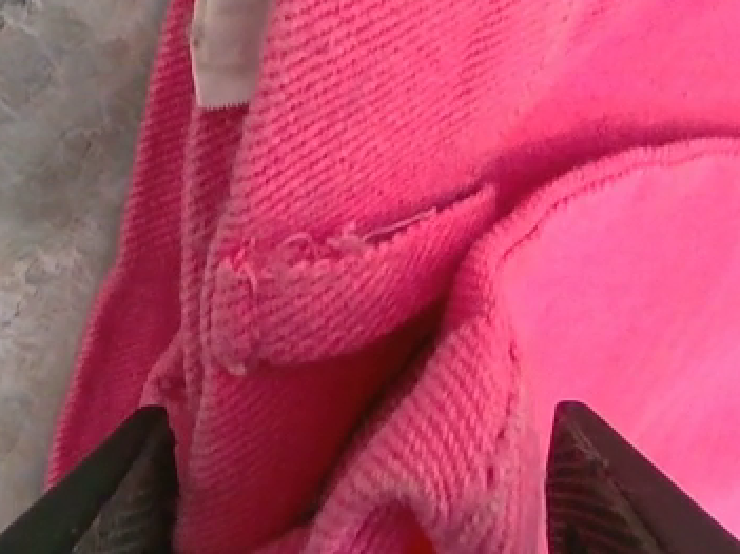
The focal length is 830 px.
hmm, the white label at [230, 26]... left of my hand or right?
I'm going with left.
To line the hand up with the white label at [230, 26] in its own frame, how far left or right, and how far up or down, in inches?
You'd move 0.5 inches left and 1.8 inches up.
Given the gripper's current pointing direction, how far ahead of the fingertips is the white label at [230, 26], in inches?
Around 0.5 inches forward.
